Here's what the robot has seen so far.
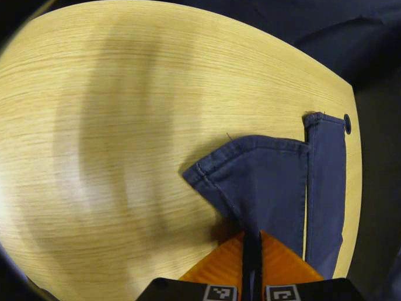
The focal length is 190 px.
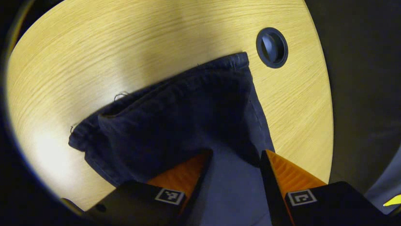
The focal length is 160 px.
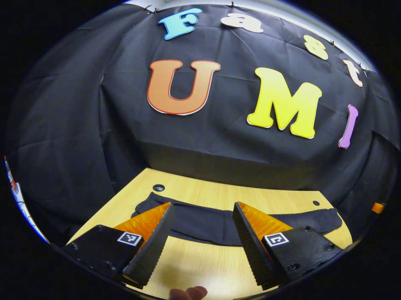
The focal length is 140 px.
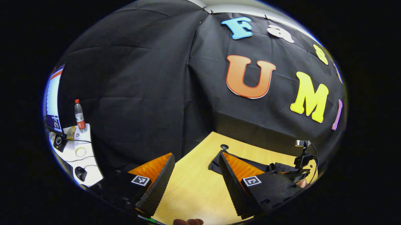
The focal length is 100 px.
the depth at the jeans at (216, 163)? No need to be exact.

418 millimeters.

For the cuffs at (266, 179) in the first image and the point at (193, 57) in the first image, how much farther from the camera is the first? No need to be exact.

29 millimeters.

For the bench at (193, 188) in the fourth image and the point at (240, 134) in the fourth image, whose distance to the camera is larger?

The point at (240, 134) in the fourth image.

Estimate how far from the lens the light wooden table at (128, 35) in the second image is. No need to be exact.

112 millimeters.

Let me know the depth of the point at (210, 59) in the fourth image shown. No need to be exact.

626 millimeters.

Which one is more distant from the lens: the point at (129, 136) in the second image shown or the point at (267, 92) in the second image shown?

The point at (267, 92) in the second image shown.

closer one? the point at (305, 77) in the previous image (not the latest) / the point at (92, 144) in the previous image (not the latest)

The point at (305, 77) in the previous image (not the latest).

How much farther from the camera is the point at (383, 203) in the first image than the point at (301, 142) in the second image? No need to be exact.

107 millimeters.

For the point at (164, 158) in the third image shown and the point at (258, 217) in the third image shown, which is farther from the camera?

The point at (164, 158) in the third image shown.

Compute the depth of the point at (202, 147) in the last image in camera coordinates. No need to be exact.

552 millimeters.

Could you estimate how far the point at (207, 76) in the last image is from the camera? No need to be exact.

662 millimeters.

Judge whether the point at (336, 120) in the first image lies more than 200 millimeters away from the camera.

Yep.

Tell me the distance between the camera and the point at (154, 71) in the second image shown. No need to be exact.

129 millimeters.

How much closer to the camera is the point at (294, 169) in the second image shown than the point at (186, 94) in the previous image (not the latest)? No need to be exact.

443 millimeters.

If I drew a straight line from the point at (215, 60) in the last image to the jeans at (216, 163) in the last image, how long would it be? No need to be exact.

717 millimeters.

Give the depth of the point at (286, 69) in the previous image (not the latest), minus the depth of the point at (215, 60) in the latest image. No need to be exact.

-202 millimeters.

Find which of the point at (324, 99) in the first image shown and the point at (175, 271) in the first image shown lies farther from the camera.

The point at (324, 99) in the first image shown.

